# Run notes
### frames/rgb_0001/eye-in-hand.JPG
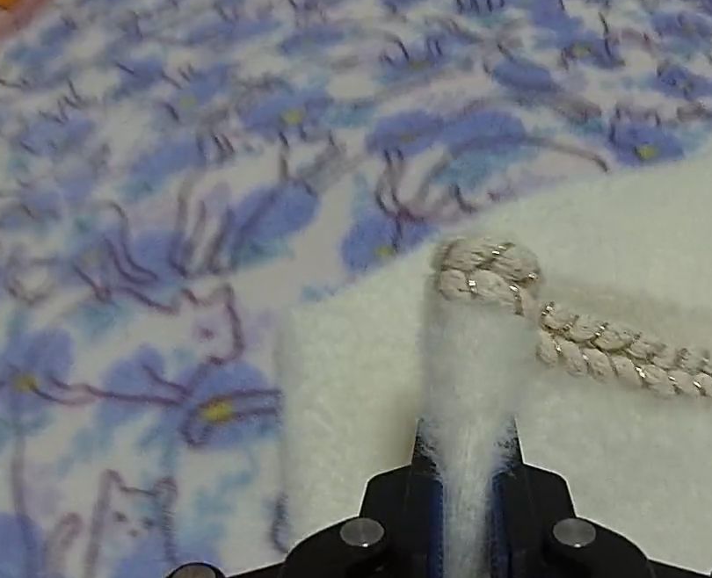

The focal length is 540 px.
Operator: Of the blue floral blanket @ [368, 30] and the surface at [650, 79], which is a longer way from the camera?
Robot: the blue floral blanket @ [368, 30]
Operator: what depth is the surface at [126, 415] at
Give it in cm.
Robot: 20.5 cm
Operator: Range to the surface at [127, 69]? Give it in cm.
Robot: 37.4 cm
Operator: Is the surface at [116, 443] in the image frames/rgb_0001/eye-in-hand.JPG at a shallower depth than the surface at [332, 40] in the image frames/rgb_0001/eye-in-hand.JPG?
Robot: yes
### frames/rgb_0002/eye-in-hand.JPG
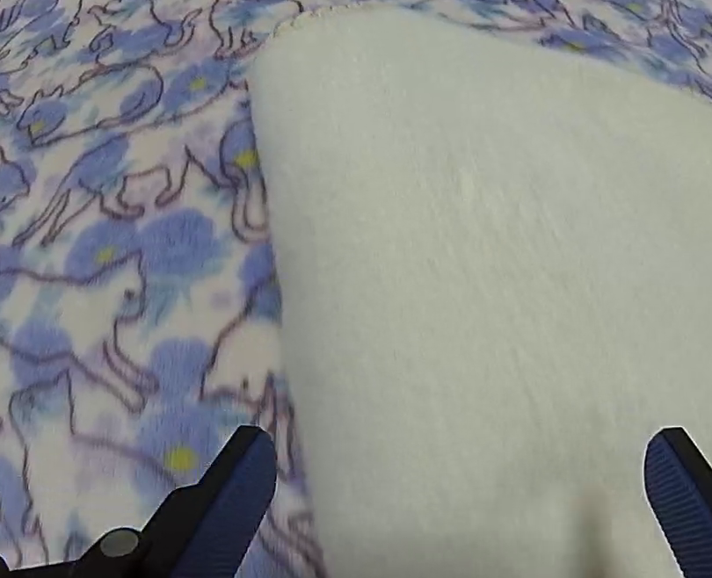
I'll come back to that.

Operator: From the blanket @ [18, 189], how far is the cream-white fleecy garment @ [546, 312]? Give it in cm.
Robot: 29.2 cm
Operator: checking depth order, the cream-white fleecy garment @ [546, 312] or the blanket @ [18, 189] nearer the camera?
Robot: the cream-white fleecy garment
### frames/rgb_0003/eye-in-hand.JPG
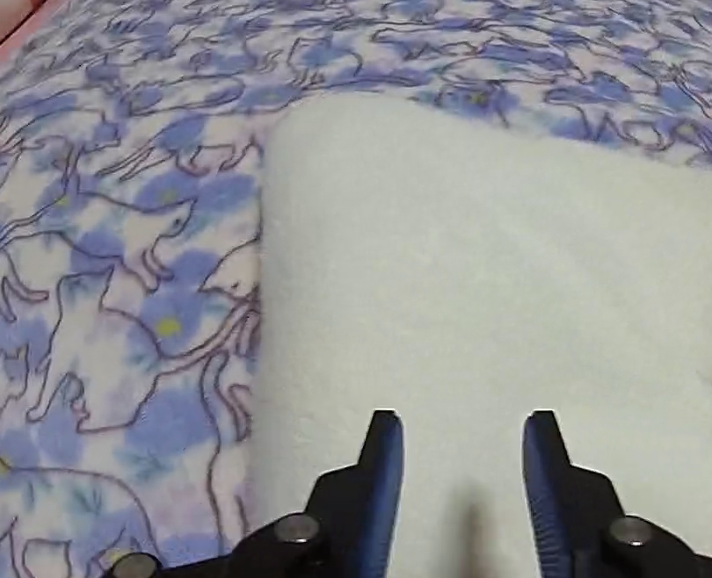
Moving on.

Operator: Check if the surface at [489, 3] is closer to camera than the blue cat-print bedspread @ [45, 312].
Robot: no
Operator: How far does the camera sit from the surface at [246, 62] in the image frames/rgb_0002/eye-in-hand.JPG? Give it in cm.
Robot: 30.4 cm
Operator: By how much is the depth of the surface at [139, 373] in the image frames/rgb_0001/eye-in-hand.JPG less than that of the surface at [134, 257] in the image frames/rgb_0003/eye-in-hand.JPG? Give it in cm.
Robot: 4.5 cm
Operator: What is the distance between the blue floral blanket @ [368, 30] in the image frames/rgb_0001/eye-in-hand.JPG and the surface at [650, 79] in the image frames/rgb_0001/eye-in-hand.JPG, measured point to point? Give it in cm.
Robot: 19.6 cm
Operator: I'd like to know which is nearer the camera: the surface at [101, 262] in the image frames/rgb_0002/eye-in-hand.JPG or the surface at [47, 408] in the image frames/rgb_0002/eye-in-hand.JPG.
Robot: the surface at [47, 408] in the image frames/rgb_0002/eye-in-hand.JPG
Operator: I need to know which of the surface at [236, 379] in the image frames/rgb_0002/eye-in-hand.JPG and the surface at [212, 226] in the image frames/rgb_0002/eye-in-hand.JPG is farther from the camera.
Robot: the surface at [212, 226] in the image frames/rgb_0002/eye-in-hand.JPG
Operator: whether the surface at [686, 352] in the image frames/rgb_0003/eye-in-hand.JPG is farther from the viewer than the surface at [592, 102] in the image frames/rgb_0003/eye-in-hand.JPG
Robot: no
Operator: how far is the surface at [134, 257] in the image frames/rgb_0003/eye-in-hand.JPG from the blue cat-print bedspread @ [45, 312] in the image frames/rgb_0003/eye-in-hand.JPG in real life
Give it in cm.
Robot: 5.5 cm
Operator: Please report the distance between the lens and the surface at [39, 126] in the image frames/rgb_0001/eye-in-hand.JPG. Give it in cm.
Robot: 35.2 cm
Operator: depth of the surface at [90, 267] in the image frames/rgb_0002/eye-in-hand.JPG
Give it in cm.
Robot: 24.2 cm
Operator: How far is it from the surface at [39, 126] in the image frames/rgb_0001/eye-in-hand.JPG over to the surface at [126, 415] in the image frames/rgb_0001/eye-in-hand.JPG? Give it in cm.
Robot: 27.2 cm
